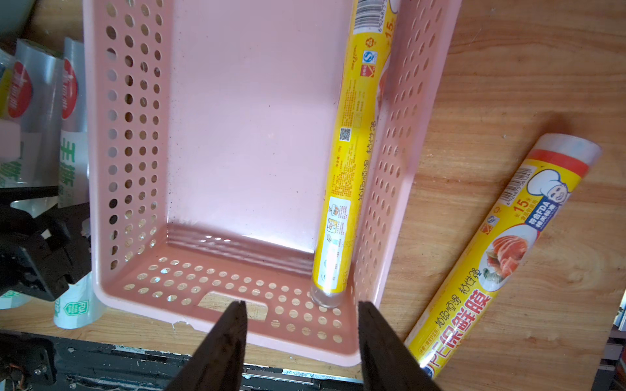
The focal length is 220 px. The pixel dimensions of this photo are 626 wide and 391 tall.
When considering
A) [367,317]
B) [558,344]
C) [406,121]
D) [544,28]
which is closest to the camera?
[367,317]

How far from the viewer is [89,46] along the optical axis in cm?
16.5

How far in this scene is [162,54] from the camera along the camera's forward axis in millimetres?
226

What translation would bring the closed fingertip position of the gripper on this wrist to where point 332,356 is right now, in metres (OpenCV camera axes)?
(0.021, 0.084, 0.097)

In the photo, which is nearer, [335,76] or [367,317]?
[367,317]

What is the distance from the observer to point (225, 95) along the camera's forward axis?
0.786ft

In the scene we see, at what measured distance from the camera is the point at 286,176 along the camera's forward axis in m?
0.250

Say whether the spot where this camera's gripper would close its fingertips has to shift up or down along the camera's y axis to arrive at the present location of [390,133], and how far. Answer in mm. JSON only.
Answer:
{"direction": "up", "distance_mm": 101}

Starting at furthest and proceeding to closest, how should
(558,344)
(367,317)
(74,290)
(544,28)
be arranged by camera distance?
(558,344)
(74,290)
(544,28)
(367,317)

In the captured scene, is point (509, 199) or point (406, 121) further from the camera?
point (509, 199)

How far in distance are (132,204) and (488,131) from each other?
369mm

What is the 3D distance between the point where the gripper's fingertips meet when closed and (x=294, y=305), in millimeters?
152

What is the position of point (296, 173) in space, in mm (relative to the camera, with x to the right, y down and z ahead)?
(-12, -20, 248)

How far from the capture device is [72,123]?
8.27 inches

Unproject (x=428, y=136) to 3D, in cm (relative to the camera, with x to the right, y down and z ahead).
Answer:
(12.7, -5.5, 23.0)

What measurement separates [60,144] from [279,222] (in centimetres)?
23.2

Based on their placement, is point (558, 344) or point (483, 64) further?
point (558, 344)

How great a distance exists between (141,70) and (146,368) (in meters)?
0.383

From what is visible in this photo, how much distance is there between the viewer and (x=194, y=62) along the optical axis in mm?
236

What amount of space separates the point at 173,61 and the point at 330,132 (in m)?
0.186

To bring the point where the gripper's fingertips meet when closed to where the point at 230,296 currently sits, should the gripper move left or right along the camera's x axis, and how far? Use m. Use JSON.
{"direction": "left", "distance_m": 0.082}

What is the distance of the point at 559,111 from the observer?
0.704 feet

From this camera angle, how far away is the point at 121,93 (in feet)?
0.633

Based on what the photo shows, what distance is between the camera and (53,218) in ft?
0.631

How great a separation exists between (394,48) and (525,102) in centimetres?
13.9

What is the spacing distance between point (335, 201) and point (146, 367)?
0.376 meters

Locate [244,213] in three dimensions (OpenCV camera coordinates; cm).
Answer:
(-7.5, 2.3, 26.3)
